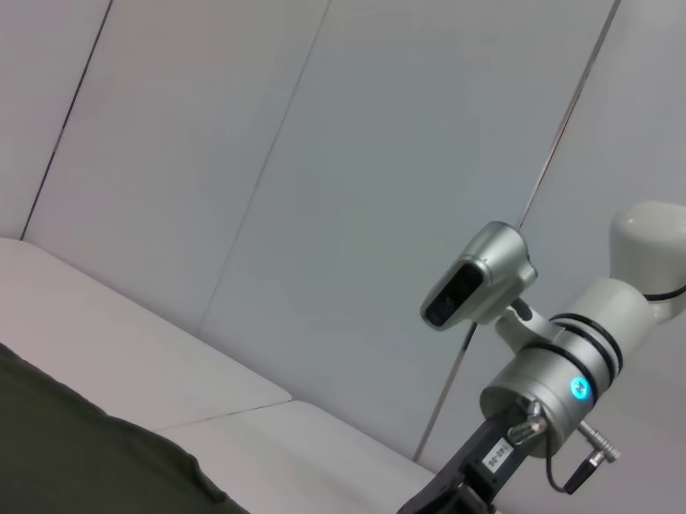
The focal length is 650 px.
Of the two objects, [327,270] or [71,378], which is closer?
[71,378]

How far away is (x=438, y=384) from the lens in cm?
85.1

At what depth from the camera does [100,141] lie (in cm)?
107.2

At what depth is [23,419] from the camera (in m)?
0.52

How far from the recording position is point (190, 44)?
103.1 cm

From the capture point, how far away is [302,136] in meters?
0.96

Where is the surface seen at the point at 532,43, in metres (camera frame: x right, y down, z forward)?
(0.255, -0.282, 0.854)

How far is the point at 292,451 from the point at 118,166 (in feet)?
1.93

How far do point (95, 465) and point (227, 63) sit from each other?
2.262 feet

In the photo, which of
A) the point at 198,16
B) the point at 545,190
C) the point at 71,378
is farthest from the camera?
the point at 198,16

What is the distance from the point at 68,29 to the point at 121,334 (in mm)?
511

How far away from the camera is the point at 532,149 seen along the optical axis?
841 millimetres

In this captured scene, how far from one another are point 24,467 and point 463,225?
58.9cm

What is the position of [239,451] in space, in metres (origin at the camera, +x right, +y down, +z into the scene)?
(-0.095, 0.189, 0.647)

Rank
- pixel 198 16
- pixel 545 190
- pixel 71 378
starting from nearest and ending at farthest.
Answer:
1. pixel 71 378
2. pixel 545 190
3. pixel 198 16

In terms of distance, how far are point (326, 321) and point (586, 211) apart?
0.37 m

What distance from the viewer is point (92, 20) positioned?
1.06 metres

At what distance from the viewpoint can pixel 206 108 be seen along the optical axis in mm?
1017

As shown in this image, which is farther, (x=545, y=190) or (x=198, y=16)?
(x=198, y=16)

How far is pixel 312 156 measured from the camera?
37.38 inches

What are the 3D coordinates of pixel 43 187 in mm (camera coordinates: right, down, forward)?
(-486, -121, 1098)

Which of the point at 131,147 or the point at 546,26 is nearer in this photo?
the point at 546,26

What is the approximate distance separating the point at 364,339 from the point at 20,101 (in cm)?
63.7
